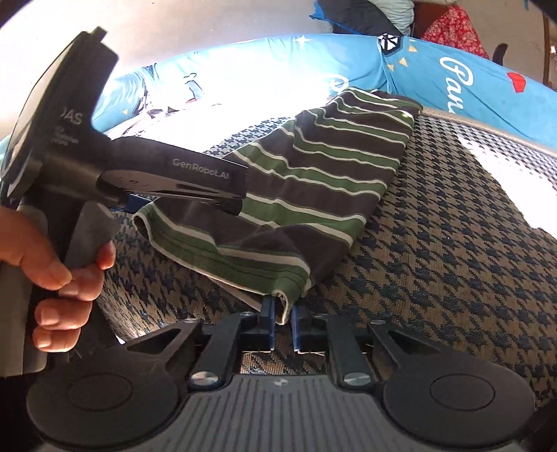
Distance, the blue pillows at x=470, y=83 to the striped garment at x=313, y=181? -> about 50 cm
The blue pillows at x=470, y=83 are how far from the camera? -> about 38 cm
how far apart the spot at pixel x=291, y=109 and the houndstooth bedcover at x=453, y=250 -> about 44 cm
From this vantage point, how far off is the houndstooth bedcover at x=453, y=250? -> about 19 cm
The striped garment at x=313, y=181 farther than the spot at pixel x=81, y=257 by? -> about 15 cm
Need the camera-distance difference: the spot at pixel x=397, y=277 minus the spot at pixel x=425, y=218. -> about -5 cm
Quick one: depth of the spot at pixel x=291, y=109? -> about 50 cm
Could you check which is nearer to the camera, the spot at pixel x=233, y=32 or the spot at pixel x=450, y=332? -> the spot at pixel x=450, y=332
